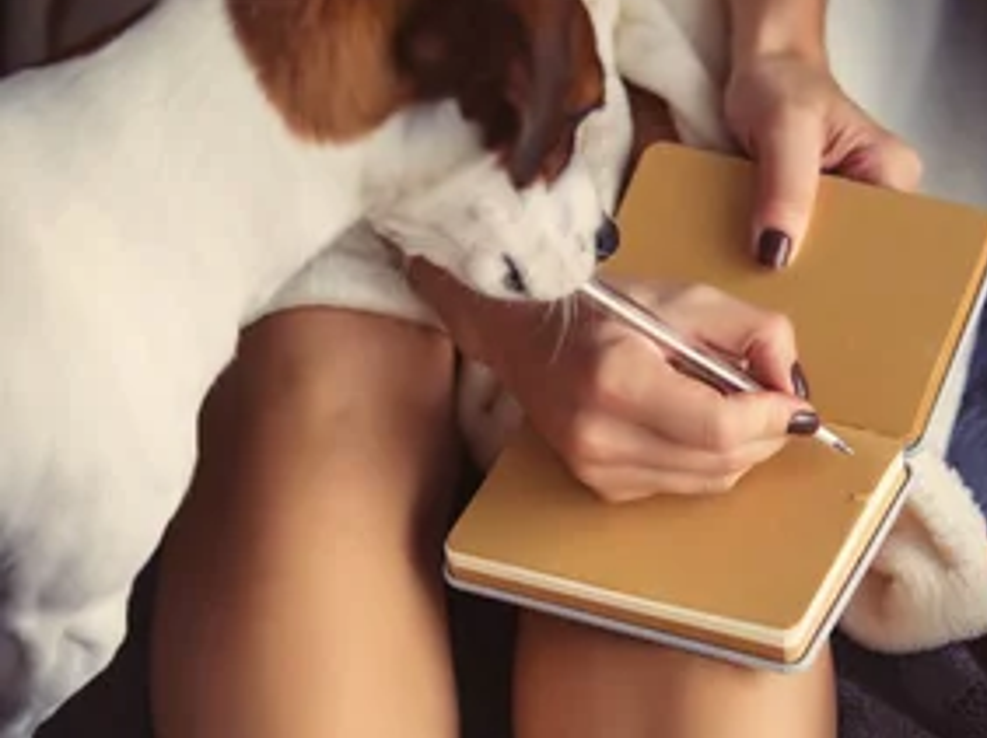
> I'd like the distance from the camera to the spot at <554, 54>. I need it in centimeters. A rough figure will do. Number only.
122
> What depth does the camera see the beige notebook at <806, 494> at? I need it in centimeters. A rough figure will do. Number only.
137
> Range to the spot at <267, 362>? I need it in centimeters. A rough figure will do. Number only.
142
> Note to self: check how much farther the spot at <873, 75> is from the camera than the spot at <645, 487>. I need it in centimeters. A rough figure will do. Number only.
23
> How far apart, point to point, are the beige notebook at <806, 494> and the spot at <267, 362>? I need it in centimeters. A rough figure will do. Number only.
20
> How far is it from the spot at <873, 75> over to the spot at <645, 487>? I need it in centimeters. A rough figure will do. Number only.
30
